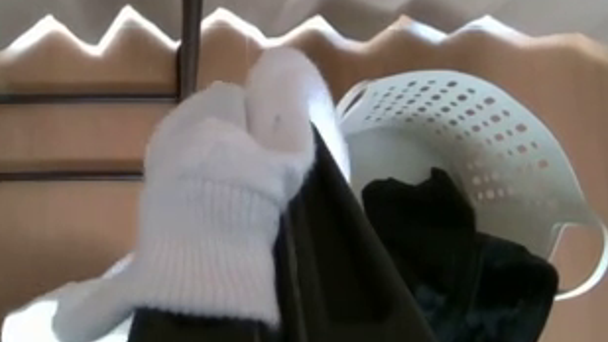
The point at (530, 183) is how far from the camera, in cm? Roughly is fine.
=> Depth: 121 cm.
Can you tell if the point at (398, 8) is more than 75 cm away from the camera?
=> yes
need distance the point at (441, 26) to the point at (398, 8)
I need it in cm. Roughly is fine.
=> ~23 cm
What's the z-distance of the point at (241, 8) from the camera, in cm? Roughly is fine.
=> 131 cm or so.
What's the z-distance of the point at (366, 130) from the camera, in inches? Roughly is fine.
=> 54 in.
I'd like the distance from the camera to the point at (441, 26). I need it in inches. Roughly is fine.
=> Close to 57 in.
